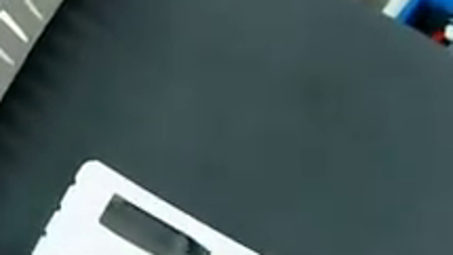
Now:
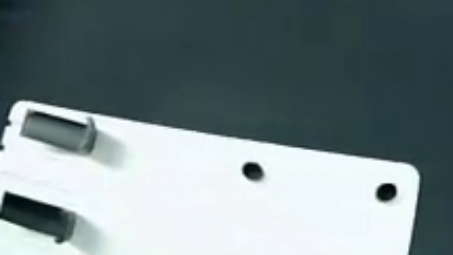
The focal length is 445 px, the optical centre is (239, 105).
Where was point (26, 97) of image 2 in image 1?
[100, 158]
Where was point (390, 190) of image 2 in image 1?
out of view
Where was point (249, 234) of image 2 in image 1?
out of view
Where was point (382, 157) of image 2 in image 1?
out of view
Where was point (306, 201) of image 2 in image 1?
out of view
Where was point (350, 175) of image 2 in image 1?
out of view
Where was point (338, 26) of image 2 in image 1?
out of view
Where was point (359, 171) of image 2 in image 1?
out of view
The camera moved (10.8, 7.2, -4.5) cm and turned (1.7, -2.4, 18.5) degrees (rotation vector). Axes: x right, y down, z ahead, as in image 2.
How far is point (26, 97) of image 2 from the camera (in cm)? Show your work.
In image 1: (100, 158)
Lens distortion: too large to triangulate
Depth ~ 33.4 cm
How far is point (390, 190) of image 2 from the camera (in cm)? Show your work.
In image 1: out of view, so can't triangulate
Depth ~ 25.2 cm
